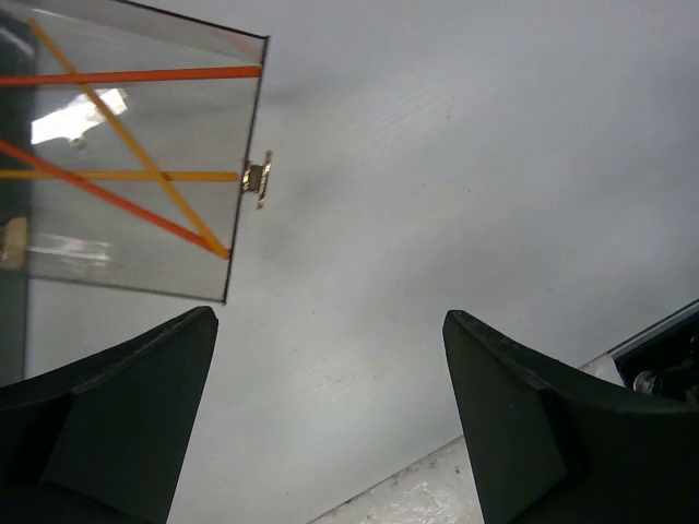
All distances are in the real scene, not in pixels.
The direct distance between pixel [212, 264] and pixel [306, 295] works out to 9 centimetres.
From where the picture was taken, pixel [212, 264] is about 38 centimetres away.
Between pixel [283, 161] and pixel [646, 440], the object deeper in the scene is pixel [283, 161].
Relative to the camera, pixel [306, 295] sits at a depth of 39 centimetres.
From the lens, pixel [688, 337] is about 43 centimetres away.
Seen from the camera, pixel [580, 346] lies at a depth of 43 centimetres.
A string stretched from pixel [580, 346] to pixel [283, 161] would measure 35 centimetres.
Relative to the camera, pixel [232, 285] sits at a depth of 39 centimetres.
